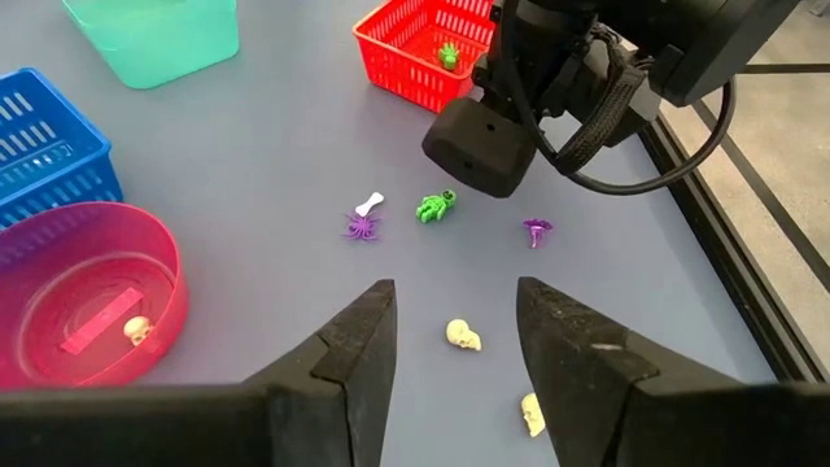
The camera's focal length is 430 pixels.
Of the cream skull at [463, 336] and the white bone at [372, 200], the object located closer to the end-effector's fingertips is the cream skull.
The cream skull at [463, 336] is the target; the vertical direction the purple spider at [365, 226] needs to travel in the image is down.
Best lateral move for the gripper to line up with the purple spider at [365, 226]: left.
